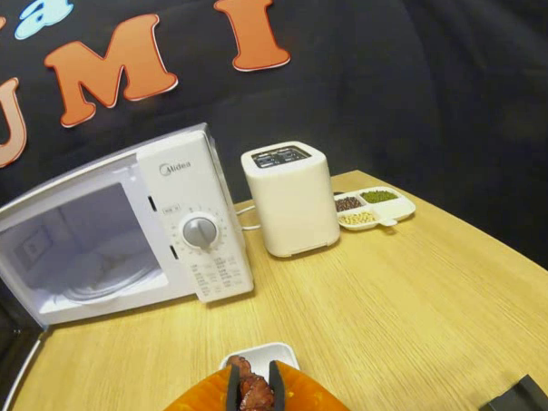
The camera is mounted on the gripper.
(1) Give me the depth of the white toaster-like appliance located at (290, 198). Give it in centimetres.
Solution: about 41.7 cm
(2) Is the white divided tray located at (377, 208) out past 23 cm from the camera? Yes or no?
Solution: yes
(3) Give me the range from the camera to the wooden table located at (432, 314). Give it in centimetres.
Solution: about 29.9 cm
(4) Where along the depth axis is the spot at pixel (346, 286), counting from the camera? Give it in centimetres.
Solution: about 38.4 cm
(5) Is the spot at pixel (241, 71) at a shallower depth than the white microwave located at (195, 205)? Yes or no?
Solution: no
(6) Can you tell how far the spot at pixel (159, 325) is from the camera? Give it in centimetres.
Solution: about 36.2 cm
